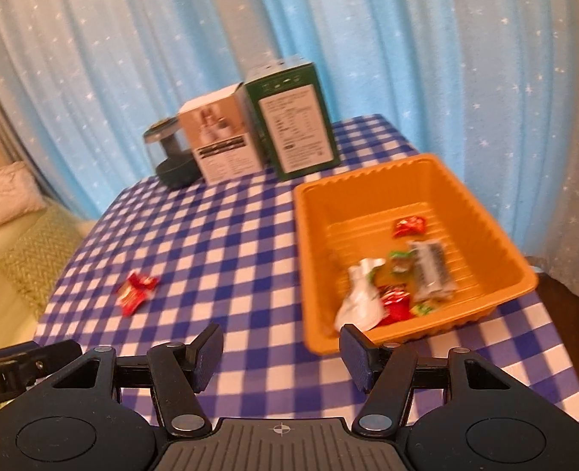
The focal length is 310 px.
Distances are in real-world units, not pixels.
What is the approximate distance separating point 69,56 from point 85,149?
444mm

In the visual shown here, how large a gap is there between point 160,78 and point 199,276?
735 mm

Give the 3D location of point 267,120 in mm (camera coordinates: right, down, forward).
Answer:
(-38, -202, 539)

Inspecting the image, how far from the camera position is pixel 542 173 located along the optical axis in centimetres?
78.2

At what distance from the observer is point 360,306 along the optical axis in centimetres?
30.7

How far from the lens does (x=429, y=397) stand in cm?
23.4

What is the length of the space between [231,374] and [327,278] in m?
0.150

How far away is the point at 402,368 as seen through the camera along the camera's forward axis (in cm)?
7.7

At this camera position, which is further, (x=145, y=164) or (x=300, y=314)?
(x=145, y=164)

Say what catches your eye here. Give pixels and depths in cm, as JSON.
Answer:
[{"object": "tray", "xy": [312, 266], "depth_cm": 32.5}]

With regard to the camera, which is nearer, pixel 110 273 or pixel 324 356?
pixel 324 356

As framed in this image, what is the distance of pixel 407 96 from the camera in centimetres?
78.6

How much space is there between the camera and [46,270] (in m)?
1.073

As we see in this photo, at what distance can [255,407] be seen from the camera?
28.2 centimetres

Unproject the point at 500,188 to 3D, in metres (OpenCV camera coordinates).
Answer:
(0.634, -0.150, 0.807)

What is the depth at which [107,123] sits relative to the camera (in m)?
1.013

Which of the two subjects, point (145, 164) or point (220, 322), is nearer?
point (220, 322)

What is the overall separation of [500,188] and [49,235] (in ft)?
5.658
